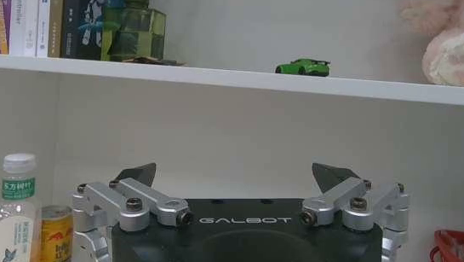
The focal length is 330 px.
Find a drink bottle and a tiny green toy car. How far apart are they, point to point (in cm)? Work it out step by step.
Drink bottle: pixel (14, 224), depth ~ 45.0 cm
Tiny green toy car: pixel (302, 66), depth ~ 41.9 cm
Offset across the image ~ 43.7 cm
Depth offset = 45.0 - 41.9 = 3.1 cm
Distance = sqrt(offset across the image**2 + depth offset**2) = sqrt(43.7**2 + 3.1**2) = 43.8 cm
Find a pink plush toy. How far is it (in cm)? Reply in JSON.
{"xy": [455, 12], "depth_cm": 45.1}
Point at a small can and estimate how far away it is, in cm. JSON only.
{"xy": [54, 238], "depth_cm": 52.8}
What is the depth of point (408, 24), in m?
0.47
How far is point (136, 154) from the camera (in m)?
0.65
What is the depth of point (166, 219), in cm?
12.5
